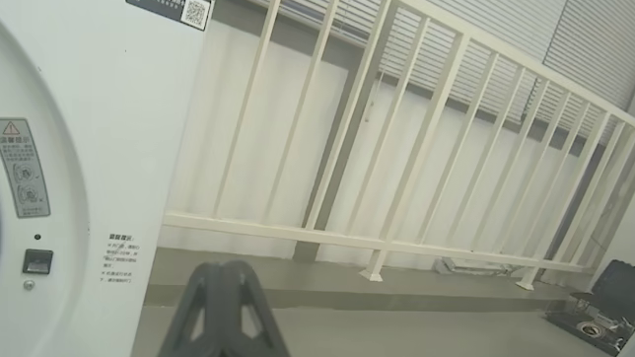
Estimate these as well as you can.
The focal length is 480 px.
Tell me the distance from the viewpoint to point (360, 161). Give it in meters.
Close to 1.864 m.
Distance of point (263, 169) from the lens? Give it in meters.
Looks like 1.615 m.
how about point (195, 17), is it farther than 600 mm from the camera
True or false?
false
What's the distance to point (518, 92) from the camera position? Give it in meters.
2.149 m, roughly.
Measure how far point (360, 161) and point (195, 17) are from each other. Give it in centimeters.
That's roughly 150.7 cm.
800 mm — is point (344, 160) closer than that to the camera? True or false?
false
